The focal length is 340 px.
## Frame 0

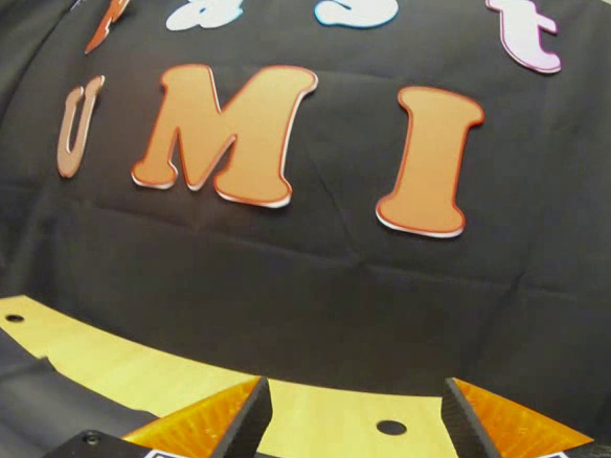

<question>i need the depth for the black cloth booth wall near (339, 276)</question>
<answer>~63.5 cm.</answer>
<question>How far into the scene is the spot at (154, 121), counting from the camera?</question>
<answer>~70.6 cm.</answer>
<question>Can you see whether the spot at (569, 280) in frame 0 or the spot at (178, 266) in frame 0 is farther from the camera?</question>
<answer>The spot at (178, 266) in frame 0.</answer>
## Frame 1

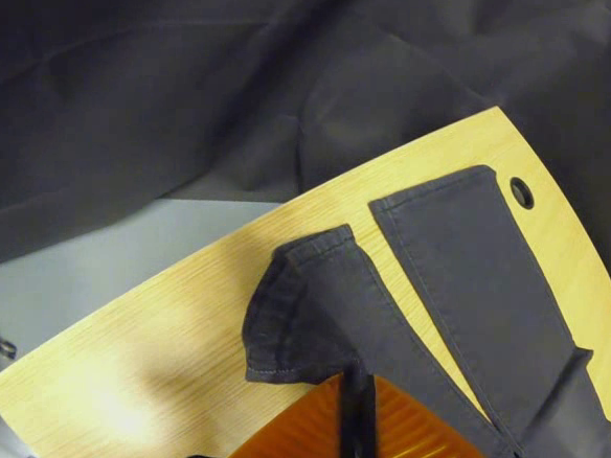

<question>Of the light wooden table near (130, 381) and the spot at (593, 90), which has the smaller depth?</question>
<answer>The light wooden table near (130, 381).</answer>
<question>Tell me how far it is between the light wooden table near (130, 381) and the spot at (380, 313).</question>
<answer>~19.8 cm.</answer>
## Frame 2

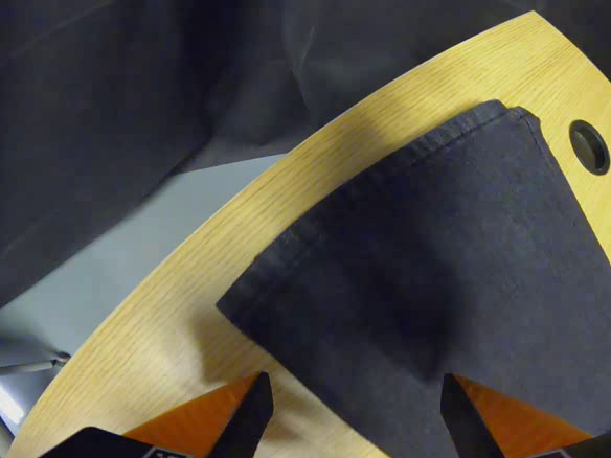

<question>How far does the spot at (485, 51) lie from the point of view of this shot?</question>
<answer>~21.4 cm.</answer>
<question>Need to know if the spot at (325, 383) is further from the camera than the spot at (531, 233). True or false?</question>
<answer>False.</answer>
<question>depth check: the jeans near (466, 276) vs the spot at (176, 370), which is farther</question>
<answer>The jeans near (466, 276).</answer>
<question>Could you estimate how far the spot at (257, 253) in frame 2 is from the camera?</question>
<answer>~16.9 cm.</answer>
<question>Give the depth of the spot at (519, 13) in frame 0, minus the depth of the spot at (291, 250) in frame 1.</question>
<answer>31.6 cm.</answer>
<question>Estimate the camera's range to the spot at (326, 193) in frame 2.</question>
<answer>~18.0 cm.</answer>
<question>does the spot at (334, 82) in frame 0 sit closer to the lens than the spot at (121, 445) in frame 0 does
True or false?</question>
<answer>False.</answer>
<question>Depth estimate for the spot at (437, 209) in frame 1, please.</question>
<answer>~32.8 cm.</answer>
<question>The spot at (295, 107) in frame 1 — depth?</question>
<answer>~78.4 cm.</answer>
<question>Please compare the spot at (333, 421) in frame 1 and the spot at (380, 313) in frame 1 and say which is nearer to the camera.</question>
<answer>The spot at (333, 421) in frame 1.</answer>
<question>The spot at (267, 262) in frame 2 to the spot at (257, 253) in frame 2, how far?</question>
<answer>~0.9 cm.</answer>
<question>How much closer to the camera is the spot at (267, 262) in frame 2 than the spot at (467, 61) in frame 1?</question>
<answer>38.7 cm.</answer>
